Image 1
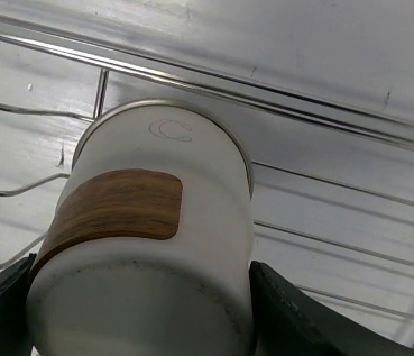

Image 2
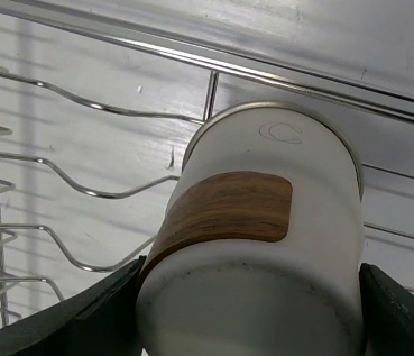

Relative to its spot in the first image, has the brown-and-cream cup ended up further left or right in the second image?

right

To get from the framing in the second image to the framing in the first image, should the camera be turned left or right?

right

